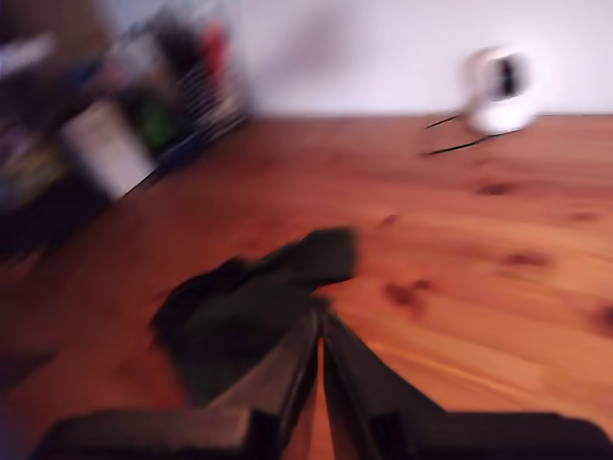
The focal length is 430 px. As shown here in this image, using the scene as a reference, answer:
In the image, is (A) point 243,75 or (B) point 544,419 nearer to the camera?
(B) point 544,419

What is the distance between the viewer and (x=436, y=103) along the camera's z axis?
2.659 feet

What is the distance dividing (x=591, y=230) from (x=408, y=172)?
0.267 m

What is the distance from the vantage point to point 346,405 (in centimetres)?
8.9

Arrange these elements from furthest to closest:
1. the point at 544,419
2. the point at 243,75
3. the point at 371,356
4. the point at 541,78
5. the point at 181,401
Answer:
the point at 243,75
the point at 541,78
the point at 181,401
the point at 371,356
the point at 544,419

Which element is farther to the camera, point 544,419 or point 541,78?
point 541,78

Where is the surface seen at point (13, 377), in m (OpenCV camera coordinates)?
(-0.369, 0.183, 0.540)

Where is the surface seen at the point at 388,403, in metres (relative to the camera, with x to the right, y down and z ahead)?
(0.014, 0.032, 0.080)

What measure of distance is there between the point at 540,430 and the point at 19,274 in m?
0.867

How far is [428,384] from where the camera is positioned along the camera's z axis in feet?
1.277

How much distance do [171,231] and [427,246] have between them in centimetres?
42.2

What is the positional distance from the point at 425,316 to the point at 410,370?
65mm

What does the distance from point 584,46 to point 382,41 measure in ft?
1.041

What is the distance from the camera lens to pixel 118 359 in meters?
0.516

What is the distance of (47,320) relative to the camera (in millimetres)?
616

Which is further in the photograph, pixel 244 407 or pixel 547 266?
pixel 547 266

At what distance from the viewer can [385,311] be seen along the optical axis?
1.534ft

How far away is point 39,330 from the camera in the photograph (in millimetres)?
603

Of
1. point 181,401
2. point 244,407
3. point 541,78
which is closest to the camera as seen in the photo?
point 244,407

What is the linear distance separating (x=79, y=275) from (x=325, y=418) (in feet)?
1.624

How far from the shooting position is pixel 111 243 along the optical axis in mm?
746

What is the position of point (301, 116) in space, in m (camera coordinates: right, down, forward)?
(-0.025, -0.258, 0.991)

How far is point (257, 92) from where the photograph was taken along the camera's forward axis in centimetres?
101.8
